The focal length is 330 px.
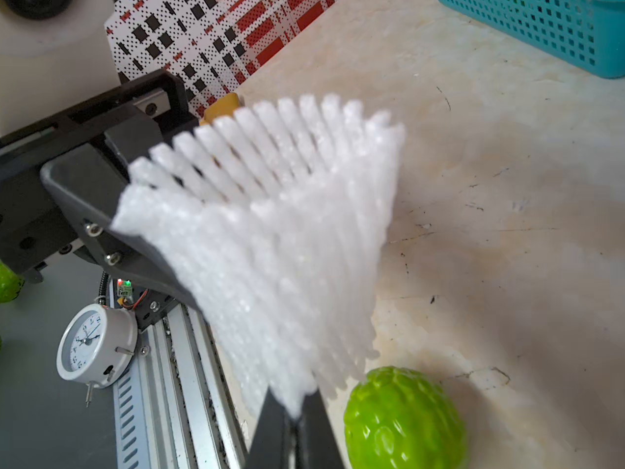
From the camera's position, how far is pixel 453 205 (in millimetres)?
332

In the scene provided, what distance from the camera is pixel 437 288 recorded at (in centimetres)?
30.1

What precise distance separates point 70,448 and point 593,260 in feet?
1.77

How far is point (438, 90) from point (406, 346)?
0.959 feet

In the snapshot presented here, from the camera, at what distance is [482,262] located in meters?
0.30

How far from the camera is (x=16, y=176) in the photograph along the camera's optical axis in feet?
0.35

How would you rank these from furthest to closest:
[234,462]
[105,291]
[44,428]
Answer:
[105,291] > [44,428] > [234,462]

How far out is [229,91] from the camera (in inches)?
27.68

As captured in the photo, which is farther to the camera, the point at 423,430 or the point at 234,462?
the point at 234,462

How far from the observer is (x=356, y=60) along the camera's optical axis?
51.8 centimetres

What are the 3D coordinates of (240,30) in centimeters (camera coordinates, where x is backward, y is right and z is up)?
(-64.5, -15.1, 39.5)

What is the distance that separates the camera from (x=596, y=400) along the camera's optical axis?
0.760ft

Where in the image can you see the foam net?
(267,249)

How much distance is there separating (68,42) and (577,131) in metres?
0.39

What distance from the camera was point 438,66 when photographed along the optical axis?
434mm

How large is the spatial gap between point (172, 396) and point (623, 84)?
1.725ft

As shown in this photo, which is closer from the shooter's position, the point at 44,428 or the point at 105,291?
the point at 44,428

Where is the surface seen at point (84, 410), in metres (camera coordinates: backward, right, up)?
(-0.391, -0.278, -0.198)
